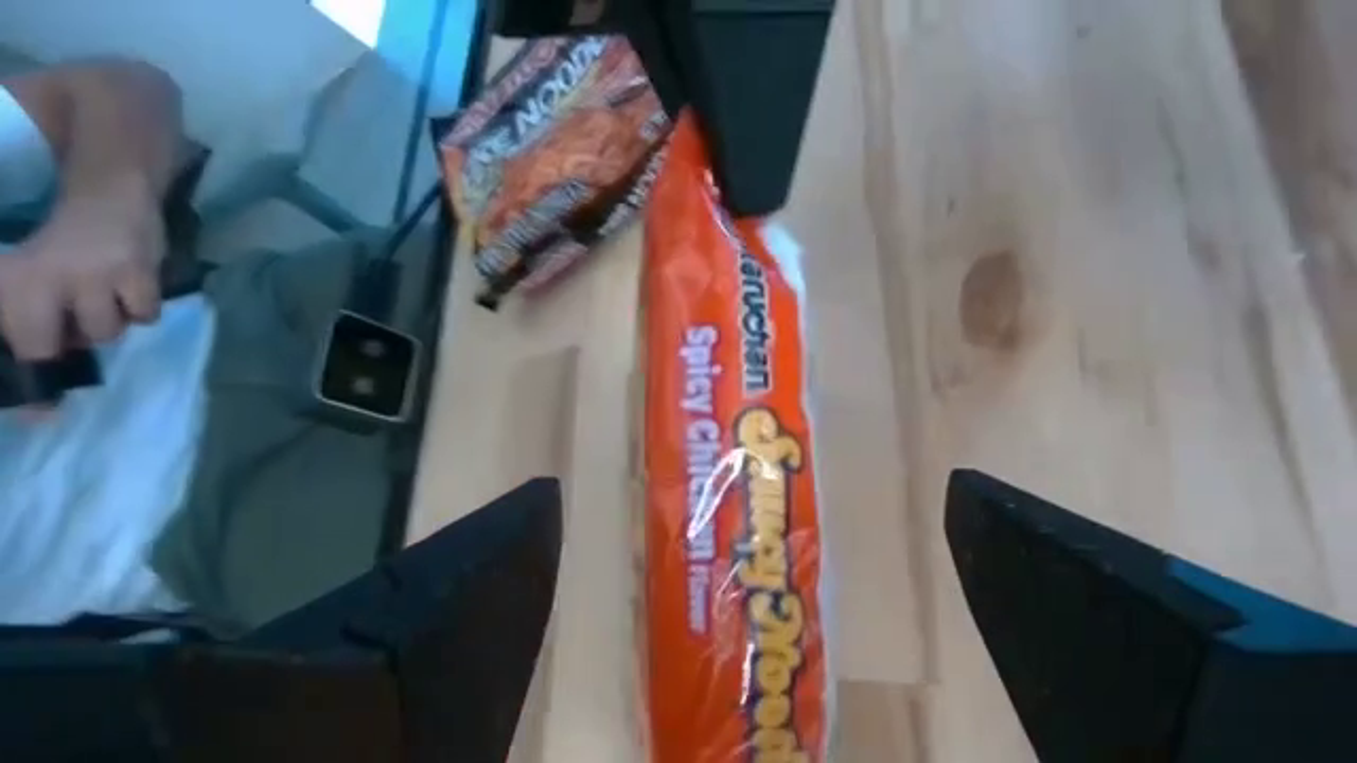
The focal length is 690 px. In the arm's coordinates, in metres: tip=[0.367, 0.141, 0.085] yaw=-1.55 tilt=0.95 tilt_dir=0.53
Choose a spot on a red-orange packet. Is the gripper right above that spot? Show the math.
Red-orange packet: at (736, 675)
Where the gripper would land: (762, 502)
Offset right in the image ≈ -0.007 m
Offset up in the image ≈ -0.026 m
Image right, in the arm's axes = (cos(yaw), sin(yaw)) = (cos(-1.55), sin(-1.55)) = (0.021, -1.000)
Image up, in the arm's axes = (-sin(yaw), cos(yaw)) = (1.000, 0.021)
Move = offset right × image right + offset up × image up = -0.007 × (0.021, -1.000) + (-0.026) × (1.000, 0.021) = (-0.026, 0.006) m
Target = tip + move = (0.367, 0.141) + (-0.026, 0.006) = (0.341, 0.147) m
Length of the move = √((-0.026)² + 0.006²) = 0.027 m
Lined up (within 0.02 m)? 0.027 ≥ 0.02, so no
